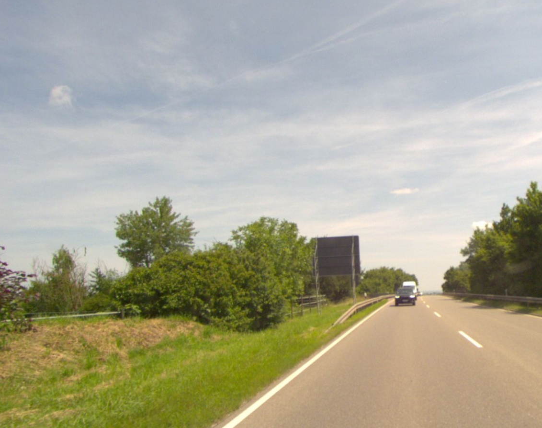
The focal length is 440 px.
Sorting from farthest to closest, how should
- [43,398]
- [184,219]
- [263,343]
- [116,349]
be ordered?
[184,219] → [263,343] → [116,349] → [43,398]

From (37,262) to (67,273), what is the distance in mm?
5172

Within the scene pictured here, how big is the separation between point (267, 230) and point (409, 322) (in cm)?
924

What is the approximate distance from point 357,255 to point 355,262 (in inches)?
22.8

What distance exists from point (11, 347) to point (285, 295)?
51.3 feet

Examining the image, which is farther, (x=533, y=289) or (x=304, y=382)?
(x=533, y=289)

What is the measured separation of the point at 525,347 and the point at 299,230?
1810cm

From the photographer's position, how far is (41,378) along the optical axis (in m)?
9.45

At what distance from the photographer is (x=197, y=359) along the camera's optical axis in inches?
454

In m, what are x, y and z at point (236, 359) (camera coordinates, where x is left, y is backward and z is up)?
(0.72, -10.15, -3.31)

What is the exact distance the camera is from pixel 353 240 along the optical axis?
33.8 metres

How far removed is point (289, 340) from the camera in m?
13.4

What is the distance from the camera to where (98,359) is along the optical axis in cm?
1105

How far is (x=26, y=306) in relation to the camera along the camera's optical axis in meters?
9.79

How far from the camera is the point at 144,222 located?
58.8 metres

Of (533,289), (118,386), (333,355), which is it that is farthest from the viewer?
(533,289)

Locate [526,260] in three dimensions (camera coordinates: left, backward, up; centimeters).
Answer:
(-1983, -3040, -321)

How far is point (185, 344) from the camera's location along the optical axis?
1341 cm

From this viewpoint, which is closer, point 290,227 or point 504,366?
point 504,366

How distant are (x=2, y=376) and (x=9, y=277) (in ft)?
9.50

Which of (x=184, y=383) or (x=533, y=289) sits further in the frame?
(x=533, y=289)

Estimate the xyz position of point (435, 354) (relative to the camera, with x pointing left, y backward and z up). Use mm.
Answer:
(-3927, -9672, -3343)

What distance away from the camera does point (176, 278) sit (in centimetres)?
1652
